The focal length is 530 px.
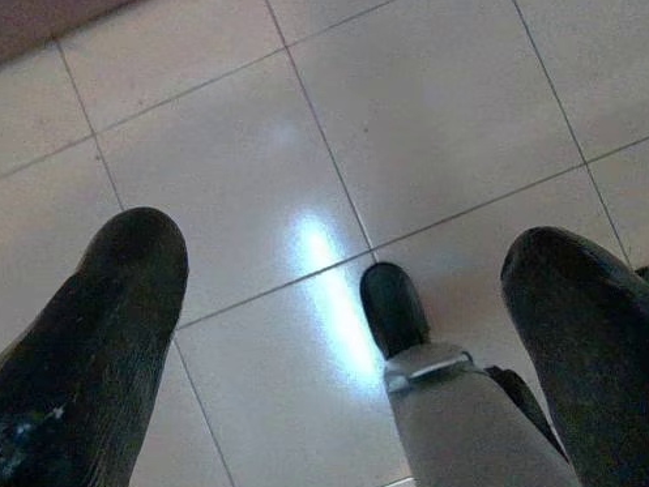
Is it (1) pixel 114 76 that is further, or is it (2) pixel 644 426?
(1) pixel 114 76

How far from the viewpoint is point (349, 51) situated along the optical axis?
677mm

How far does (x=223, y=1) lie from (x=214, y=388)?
519 mm

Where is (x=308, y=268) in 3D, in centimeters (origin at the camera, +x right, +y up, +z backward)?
(-2.2, -3.2, -69.1)

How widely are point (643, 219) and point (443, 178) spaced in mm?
251

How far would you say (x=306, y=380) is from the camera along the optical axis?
69.3 cm

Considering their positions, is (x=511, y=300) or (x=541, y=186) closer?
(x=511, y=300)

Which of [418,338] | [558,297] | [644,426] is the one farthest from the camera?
[418,338]

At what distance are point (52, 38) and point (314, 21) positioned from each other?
361 mm

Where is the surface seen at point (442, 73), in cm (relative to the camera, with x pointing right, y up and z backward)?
(15.1, 22.0, -67.1)

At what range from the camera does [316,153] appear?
686 millimetres

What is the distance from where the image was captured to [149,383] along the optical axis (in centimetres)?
8.5

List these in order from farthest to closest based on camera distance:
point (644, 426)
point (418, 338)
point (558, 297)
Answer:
point (418, 338)
point (558, 297)
point (644, 426)

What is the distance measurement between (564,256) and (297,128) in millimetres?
622

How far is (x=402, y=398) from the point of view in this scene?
338mm

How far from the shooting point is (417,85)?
0.67 metres

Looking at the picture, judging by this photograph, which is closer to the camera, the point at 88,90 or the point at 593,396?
the point at 593,396

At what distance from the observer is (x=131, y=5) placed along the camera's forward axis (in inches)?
27.19

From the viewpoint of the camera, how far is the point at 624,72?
0.66 meters

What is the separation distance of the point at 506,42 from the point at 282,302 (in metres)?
0.44

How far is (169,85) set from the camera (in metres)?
0.69

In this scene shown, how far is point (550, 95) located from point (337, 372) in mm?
448

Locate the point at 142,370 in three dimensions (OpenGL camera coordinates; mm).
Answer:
(-28, -19, -80)
